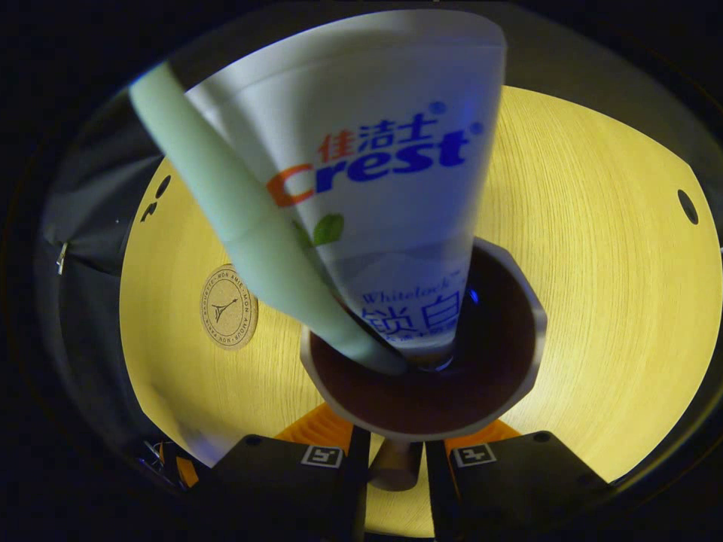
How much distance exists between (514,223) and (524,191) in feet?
0.12

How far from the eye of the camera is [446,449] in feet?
0.21

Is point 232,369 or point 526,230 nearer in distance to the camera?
point 526,230

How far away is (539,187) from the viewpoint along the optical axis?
0.479 feet

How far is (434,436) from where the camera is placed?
0.197 ft

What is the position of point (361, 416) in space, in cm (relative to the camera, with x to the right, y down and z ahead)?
(-0.2, 5.6, 6.9)

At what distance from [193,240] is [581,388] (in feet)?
1.43

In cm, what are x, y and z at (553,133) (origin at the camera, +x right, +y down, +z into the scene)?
(18.1, -16.0, 14.5)

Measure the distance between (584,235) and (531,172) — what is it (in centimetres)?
7.5

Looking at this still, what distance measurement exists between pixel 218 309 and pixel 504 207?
0.28m

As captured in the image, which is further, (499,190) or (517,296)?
(499,190)

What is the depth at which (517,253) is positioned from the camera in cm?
14.6

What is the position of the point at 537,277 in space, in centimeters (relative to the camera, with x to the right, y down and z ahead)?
(12.3, 0.4, 13.9)

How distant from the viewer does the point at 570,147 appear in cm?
13.8

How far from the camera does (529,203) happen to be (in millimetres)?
148

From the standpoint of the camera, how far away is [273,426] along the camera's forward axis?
0.18m

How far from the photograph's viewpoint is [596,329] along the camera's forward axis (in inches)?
4.50

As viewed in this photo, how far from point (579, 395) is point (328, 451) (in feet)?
0.63

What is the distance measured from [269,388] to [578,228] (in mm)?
307

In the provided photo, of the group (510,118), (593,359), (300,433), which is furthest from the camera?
(510,118)

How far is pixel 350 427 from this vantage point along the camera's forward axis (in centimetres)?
8.6

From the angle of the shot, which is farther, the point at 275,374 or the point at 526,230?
the point at 275,374

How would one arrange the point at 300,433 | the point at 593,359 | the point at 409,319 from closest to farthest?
the point at 409,319
the point at 300,433
the point at 593,359
